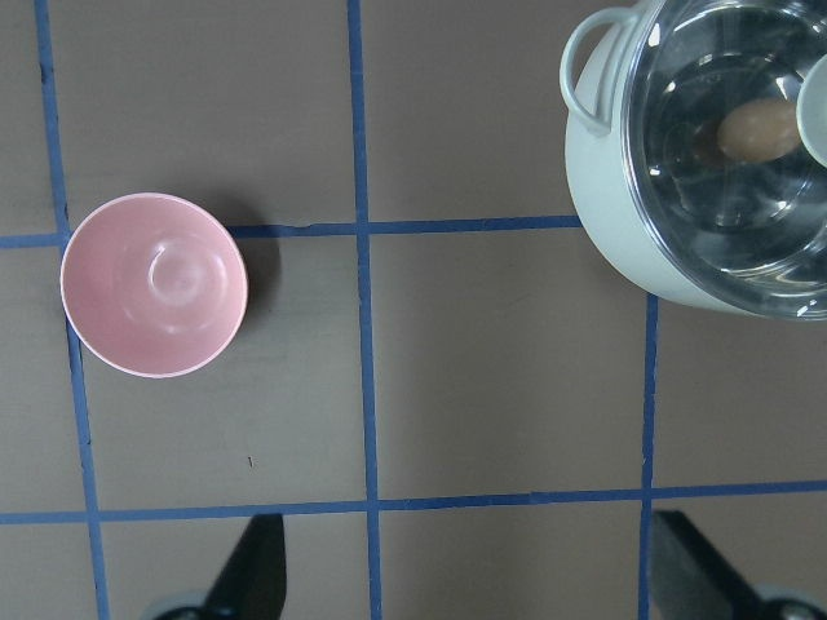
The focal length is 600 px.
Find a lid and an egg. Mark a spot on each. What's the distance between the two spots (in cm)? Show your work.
Lid: pixel (728, 180), depth ≈ 44.7 cm
Egg: pixel (759, 132), depth ≈ 40.8 cm
Difference in the image plane ≈ 2.5 cm
Depth difference = 44.7 - 40.8 = 3.9 cm
Distance = sqrt(difference in the image plane^2 + depth difference^2) = sqrt(2.5^2 + 3.9^2) = 4.6 cm
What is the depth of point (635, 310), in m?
0.497
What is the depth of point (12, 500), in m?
0.505
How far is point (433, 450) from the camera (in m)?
0.509
